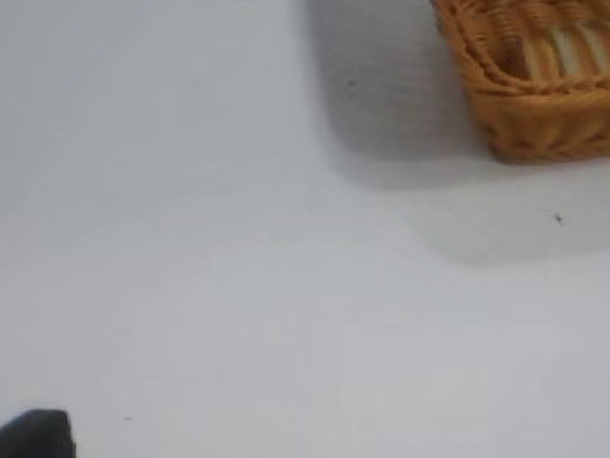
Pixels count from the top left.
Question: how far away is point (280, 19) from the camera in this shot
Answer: 20.2 in or so.

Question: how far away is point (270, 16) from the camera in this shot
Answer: 20.2 in or so.

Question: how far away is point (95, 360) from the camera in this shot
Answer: 15.1 in or so.

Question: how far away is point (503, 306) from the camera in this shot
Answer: 15.1 in or so.

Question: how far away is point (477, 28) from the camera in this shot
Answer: 19.3 in or so.

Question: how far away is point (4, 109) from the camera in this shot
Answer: 18.7 in or so.

